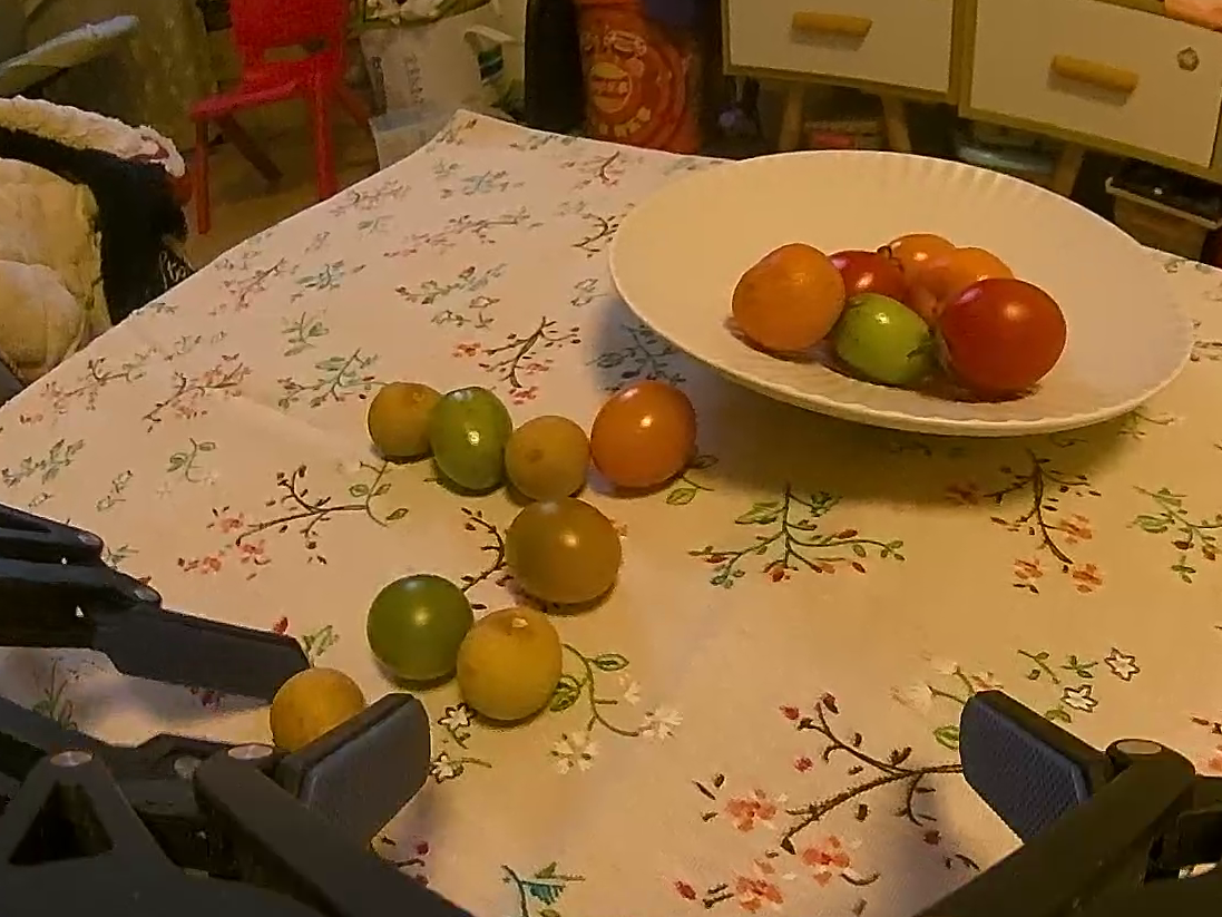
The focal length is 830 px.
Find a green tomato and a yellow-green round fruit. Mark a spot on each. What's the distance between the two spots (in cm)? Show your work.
Green tomato: at (882, 340), depth ≈ 25.3 cm
Yellow-green round fruit: at (511, 656), depth ≈ 18.5 cm
Difference in the image plane ≈ 13.3 cm
Depth difference = 25.3 - 18.5 = 6.8 cm
Total distance = √(difference in the image plane² + depth difference²) = √(13.3² + 6.8²) = 14.9 cm
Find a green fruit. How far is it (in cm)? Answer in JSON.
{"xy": [419, 622], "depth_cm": 19.4}
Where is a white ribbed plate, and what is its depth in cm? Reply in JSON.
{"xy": [678, 260], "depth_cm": 29.8}
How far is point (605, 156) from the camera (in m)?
0.48
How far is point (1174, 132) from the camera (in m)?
0.89
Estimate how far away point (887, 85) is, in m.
1.08
